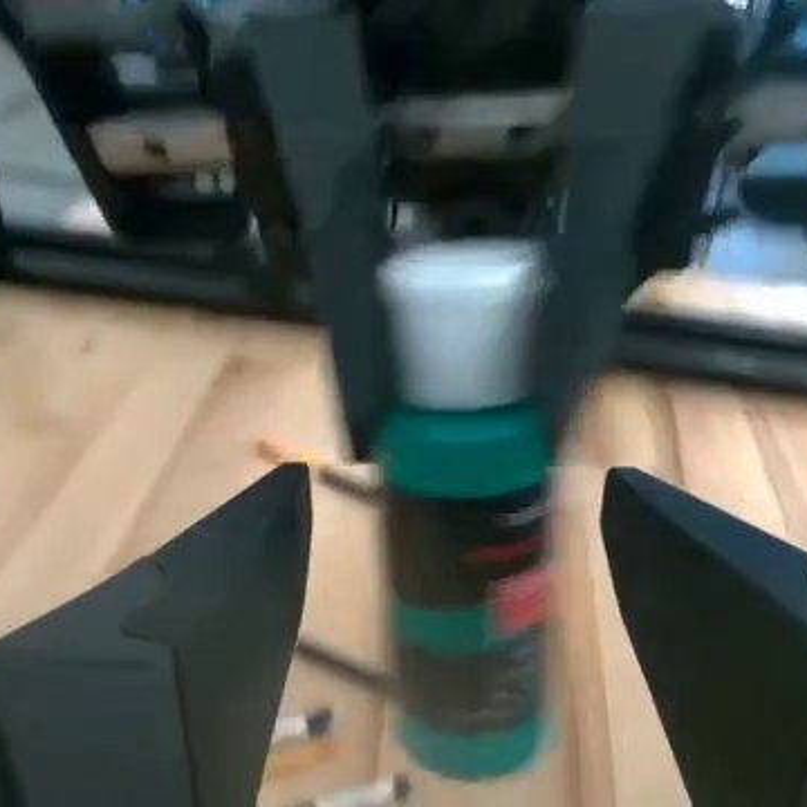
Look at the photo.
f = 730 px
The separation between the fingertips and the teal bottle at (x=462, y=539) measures 2 millimetres.
